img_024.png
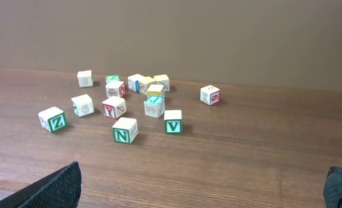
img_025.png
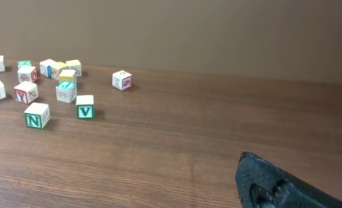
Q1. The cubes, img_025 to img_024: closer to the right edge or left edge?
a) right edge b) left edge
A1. a) right edge

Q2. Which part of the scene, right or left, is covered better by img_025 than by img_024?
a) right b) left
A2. a) right

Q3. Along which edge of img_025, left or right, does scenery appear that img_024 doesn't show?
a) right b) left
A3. a) right

